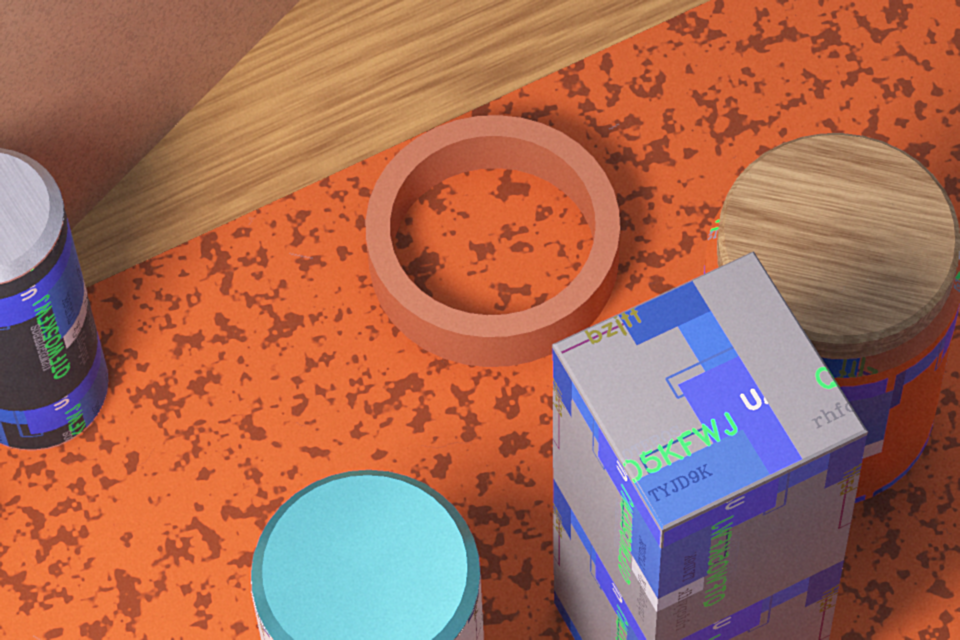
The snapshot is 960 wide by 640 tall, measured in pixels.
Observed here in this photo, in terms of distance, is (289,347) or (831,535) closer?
(831,535)

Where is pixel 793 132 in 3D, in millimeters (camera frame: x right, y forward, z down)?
(120, 1277, -72)

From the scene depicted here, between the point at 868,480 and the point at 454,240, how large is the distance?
0.19 meters

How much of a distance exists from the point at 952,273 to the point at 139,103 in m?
0.33

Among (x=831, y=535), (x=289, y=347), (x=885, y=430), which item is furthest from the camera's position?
(x=289, y=347)

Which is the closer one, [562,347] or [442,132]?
[562,347]

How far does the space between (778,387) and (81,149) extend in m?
0.34

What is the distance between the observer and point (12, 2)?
1126 millimetres

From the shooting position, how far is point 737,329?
1.01 meters

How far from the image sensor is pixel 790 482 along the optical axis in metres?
1.00

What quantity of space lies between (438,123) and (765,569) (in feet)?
0.97

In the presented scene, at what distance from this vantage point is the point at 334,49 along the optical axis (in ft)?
4.26

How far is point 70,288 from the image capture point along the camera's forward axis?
1.14m

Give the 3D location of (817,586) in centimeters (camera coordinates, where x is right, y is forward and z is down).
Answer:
(11.0, 108.8, 8.7)

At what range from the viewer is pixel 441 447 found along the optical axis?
1218 mm

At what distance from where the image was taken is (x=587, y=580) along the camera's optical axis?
1.11 meters

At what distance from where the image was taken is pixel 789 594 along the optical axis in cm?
108.1
